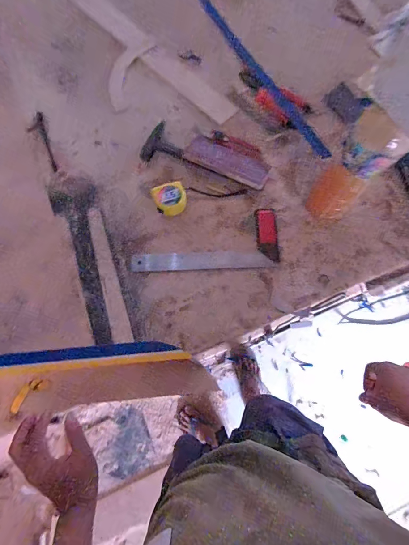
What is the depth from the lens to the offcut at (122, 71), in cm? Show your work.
Edge pixels: (150, 39), (116, 112)
True span across the line of sight ≈ 19.6 cm
Span in pixels = √((150 - 116)² + (112 - 39)²) = 81 px
Focal length ≈ 310 px
Distance from the camera = focal length · true span / span in pixels = 310 · 19.6 / 81 = 75.0 cm
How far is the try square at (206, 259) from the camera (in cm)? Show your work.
Edge pixels: (130, 259), (278, 245)
True span across the line of sight ≈ 31.0 cm
Span in pixels = √((278 - 130)² + (259 - 245)²) = 149 px
Distance from the camera = focal length · true span / span in pixels = 310 · 31.0 / 149 = 64.5 cm
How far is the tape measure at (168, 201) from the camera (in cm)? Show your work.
Edge pixels: (151, 197), (187, 197)
True span across the line of sight ≈ 7.4 cm
Span in pixels = 187 - 151 = 36 px
Distance from the camera = focal length · true span / span in pixels = 310 · 7.4 / 36 = 63.7 cm
